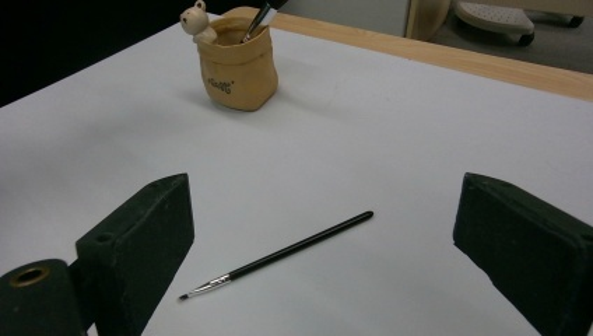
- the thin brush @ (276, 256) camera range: 214 millimeters.
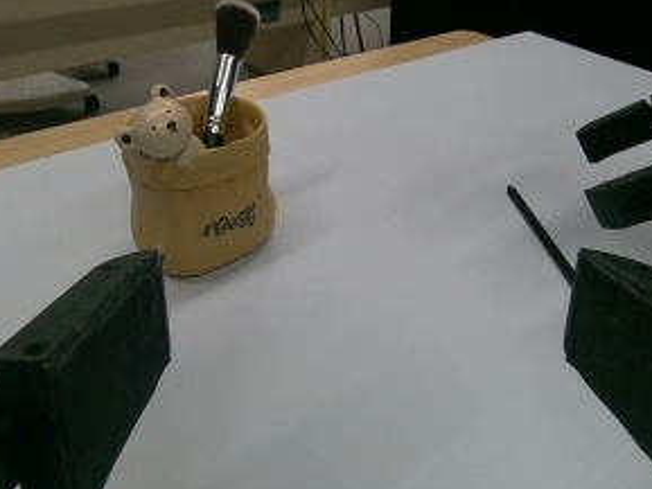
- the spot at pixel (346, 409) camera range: 219 millimeters.
